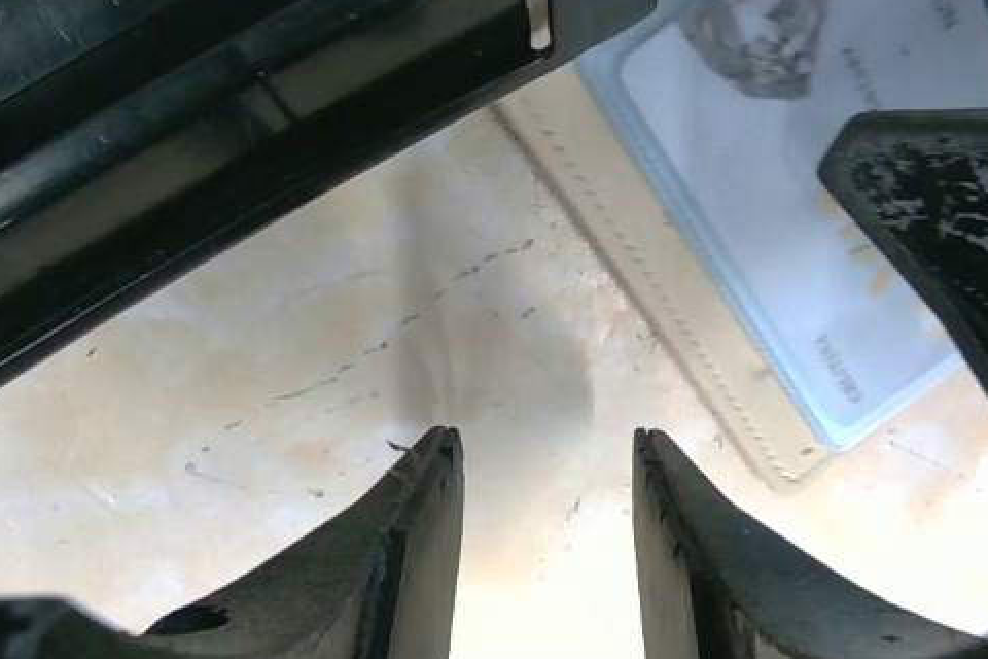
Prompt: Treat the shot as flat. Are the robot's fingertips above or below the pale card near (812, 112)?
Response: below

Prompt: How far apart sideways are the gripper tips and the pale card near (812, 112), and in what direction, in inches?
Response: right: 1.7 inches

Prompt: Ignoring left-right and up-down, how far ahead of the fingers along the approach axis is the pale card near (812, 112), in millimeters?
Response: 39 millimeters

